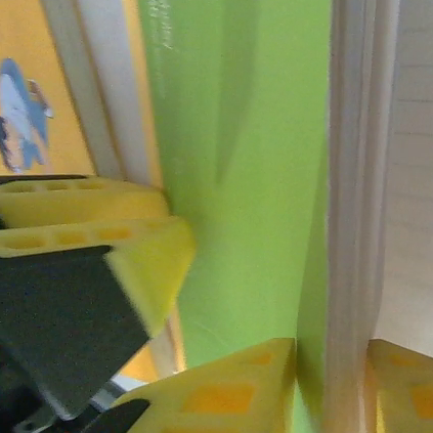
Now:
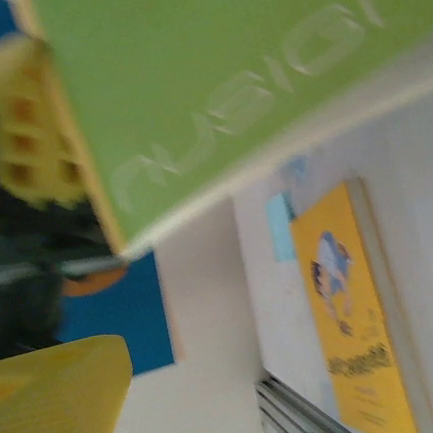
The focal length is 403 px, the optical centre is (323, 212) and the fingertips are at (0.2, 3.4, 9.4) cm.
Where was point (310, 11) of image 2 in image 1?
out of view
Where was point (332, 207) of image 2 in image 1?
[12, 14]
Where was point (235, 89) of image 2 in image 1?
out of view
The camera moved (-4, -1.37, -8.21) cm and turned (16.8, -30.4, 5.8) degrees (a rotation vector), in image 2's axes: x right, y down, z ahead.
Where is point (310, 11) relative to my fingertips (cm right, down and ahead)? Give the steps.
Same point in image 1: out of view, so can't triangulate
Depth ≈ 10.8 cm
Right of the camera = (x - centre x) * depth / focal length = (310 - 323) * 10.8 / 403 = -0.3 cm
Down from the camera = (y - centre y) * depth / focal length = (11 - 212) * 10.8 / 403 = -5.4 cm
From the fingertips = (right, down, depth) - fingertips = (-0.3, -5.4, 10.8) - (0.2, 3.4, 9.4) = (-0.5, -8.8, 1.4) cm
Would the fingertips close on that exact spot? no
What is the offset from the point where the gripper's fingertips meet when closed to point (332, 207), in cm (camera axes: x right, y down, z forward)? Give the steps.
Same point in image 1: (12, 14)
Lens distortion: small
With the camera's turn undone = (12, 14) rotated by (-16.8, 30.4, -5.8) degrees = (275, 186)
Parallax in x = 275 - 332 = -57 px
Pixels from centre = 275 - 323 = -48 px
Depth = (focal length * move right - pixels from centre * move ahead) / parallax = (403 * (-4) - (-48) * (-8.21)) / (-57) = (-1612 - 394.08) / (-57) = -2006.08 / (-57) = 35.2 cm
Right of the camera = (x - centre x) * depth / focal length = (332 - 323) * 35.2 / 403 = 0.8 cm
Down from the camera = (y - centre y) * depth / focal length = (207 - 212) * 35.2 / 403 = -0.4 cm
From the fingertips = (right, down, depth) - fingertips = (0.8, -0.4, 35.2) - (0.2, 3.4, 9.4) = (0.6, -3.8, 25.8) cm
Would the fingertips close on that exact spot? no
